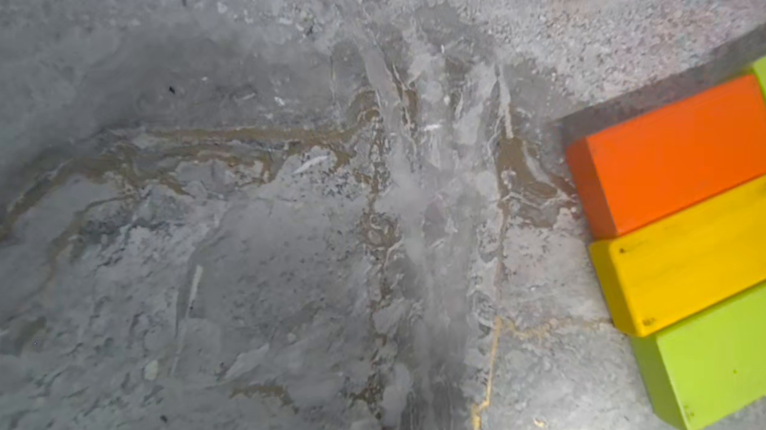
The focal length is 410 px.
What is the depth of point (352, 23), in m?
0.13
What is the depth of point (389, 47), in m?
0.13
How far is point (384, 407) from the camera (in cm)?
12.5
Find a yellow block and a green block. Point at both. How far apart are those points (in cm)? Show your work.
Yellow block: pixel (715, 249), depth ~ 12.4 cm
Green block: pixel (735, 352), depth ~ 12.4 cm
Offset across the image ~ 3.0 cm
Depth offset = 12.4 - 12.4 = 0.0 cm
Straight-line distance = sqrt(offset across the image**2 + depth offset**2) = sqrt(3.0**2 + 0.0**2) = 3.0 cm
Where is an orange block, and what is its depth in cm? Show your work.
Position in the image: (658, 163)
Opposite edges: (656, 110), (693, 204)
Apparent size = sqrt((693 - 656)**2 + (204 - 110)**2) = 101 px
Physical size ~ 2.9 cm
Depth = focal length * physical size / apparent size = 410 * 2.9 / 101 = 11.8 cm
